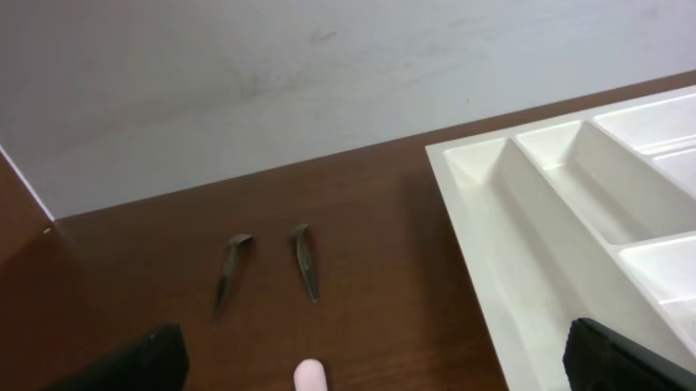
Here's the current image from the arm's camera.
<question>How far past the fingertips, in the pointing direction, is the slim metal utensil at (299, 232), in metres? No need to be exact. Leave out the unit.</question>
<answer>0.32</answer>
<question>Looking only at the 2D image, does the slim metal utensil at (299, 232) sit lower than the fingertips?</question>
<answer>no</answer>
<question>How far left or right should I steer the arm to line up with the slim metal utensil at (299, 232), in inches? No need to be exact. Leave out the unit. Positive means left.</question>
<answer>+4</answer>
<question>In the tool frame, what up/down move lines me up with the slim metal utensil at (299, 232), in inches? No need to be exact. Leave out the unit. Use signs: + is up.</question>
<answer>-6</answer>
